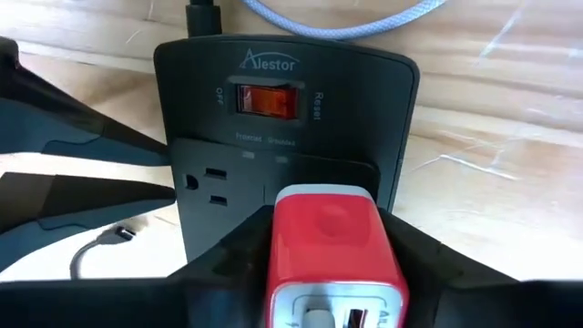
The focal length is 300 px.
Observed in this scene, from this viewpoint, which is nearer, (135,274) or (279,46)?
(279,46)

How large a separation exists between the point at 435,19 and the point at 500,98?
0.033 meters

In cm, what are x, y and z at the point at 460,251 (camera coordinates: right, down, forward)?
(6.9, 3.5, 12.1)

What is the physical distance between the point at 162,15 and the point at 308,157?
0.079 m

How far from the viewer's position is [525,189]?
105 mm

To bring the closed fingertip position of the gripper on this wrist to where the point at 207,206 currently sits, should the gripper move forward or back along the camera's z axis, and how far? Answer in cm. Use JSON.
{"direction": "forward", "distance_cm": 2.0}

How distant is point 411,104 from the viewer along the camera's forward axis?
0.311 ft

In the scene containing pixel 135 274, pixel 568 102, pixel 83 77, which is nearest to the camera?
pixel 568 102

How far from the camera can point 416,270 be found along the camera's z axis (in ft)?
0.220

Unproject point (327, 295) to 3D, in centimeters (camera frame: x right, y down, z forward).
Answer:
(0.8, 2.9, 6.6)

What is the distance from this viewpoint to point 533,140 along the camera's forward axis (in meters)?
0.098

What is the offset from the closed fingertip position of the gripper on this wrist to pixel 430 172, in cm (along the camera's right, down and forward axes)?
(4.1, -1.7, 0.2)

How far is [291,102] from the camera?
0.102 meters

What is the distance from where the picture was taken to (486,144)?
0.334 feet

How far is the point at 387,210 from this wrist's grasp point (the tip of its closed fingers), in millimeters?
25

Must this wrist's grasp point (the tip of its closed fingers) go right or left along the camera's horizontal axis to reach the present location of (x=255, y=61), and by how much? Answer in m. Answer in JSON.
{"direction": "left", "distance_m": 0.023}

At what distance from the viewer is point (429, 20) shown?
91mm

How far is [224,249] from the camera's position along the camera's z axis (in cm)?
7.1

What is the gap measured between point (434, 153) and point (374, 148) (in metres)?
0.024

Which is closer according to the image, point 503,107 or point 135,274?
point 503,107

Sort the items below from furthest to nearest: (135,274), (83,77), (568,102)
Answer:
(135,274) → (83,77) → (568,102)

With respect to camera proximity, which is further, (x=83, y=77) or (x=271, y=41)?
(x=83, y=77)

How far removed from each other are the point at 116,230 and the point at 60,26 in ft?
0.364

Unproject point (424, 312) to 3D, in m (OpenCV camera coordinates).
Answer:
(0.029, 0.032, 0.064)

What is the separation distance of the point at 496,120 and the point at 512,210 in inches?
1.43

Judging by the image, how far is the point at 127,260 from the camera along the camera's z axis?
0.182 m
